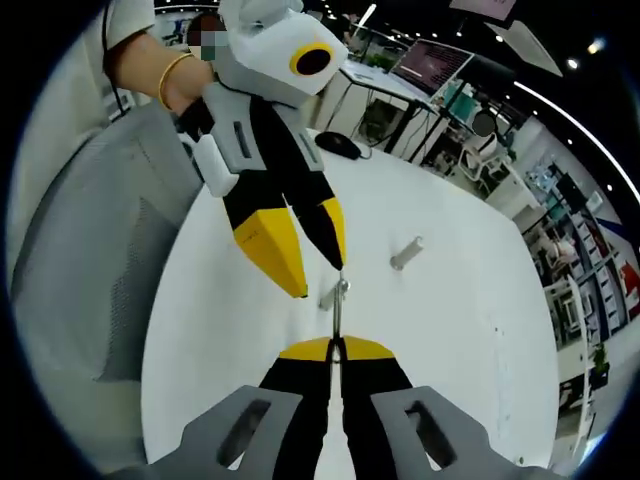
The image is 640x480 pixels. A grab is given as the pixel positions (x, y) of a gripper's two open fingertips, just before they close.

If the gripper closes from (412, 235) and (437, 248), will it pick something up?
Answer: No

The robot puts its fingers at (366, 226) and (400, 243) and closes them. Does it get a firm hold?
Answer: No

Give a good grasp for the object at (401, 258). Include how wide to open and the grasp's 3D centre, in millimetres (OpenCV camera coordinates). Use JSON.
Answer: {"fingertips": [[402, 238], [414, 268]], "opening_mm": 50, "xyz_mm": [114, 13, 296]}

